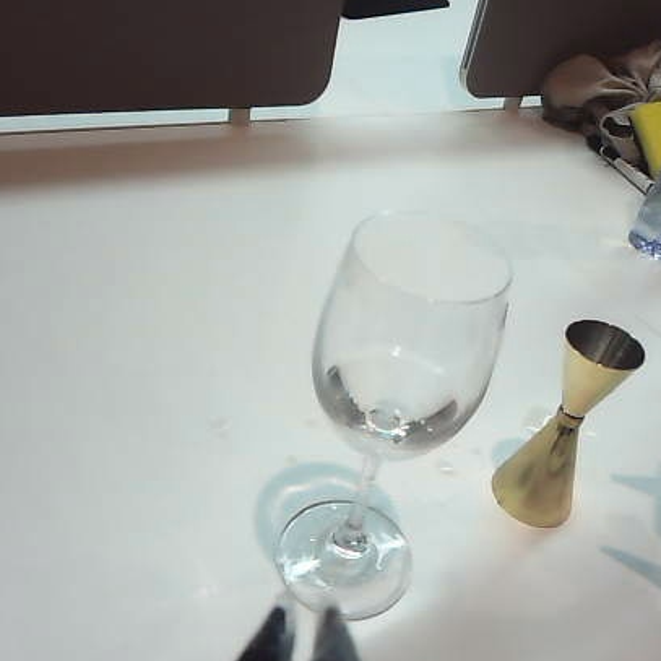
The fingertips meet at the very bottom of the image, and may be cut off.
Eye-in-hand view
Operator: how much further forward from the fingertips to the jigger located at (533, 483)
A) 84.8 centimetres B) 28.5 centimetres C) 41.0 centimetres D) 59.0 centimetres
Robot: B) 28.5 centimetres
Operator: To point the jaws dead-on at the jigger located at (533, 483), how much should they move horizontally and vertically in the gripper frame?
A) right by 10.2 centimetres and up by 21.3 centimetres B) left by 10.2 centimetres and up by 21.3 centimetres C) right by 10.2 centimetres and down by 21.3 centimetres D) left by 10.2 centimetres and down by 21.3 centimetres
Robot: C) right by 10.2 centimetres and down by 21.3 centimetres
